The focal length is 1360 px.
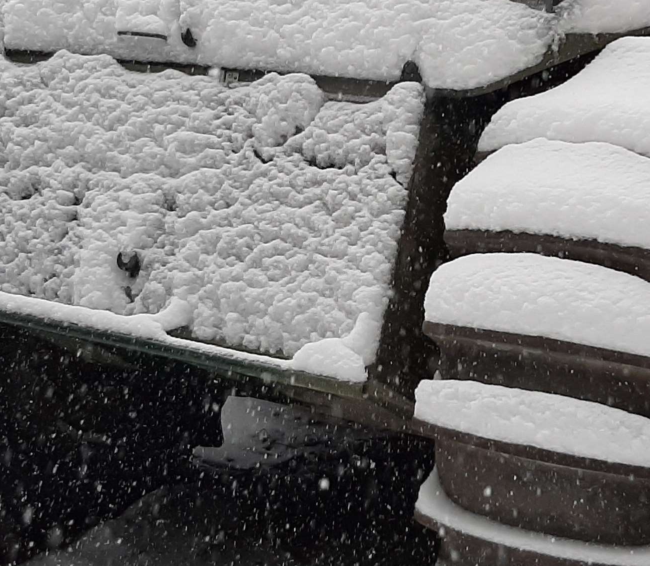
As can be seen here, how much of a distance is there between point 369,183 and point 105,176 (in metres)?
0.58

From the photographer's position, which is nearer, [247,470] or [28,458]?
[28,458]

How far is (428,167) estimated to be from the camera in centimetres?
224

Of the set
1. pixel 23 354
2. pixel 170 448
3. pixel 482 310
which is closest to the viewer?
pixel 482 310

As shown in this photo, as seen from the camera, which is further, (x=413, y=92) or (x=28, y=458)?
(x=28, y=458)

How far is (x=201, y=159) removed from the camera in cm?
245

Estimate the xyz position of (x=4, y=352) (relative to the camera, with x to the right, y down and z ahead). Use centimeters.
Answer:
(-71, 15, 308)

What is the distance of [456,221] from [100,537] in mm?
1678

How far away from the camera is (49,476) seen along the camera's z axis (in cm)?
331

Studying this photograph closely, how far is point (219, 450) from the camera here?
3.96 m

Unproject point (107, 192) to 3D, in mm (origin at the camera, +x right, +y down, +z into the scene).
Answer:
(-402, -169, 2549)

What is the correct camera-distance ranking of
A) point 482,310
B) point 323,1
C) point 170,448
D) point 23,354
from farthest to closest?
1. point 170,448
2. point 23,354
3. point 323,1
4. point 482,310

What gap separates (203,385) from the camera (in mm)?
3659

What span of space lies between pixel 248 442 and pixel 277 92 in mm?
1853

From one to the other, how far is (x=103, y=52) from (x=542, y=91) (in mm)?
884

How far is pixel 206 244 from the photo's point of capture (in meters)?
2.41

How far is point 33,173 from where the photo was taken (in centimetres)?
265

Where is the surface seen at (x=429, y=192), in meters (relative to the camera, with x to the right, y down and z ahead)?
(0.17, -0.15, 2.24)

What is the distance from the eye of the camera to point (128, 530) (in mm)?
3431

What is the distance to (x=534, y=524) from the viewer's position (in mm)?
2005

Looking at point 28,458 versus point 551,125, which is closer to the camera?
point 551,125

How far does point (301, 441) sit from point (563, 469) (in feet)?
7.17

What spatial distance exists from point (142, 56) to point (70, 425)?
42.2 inches
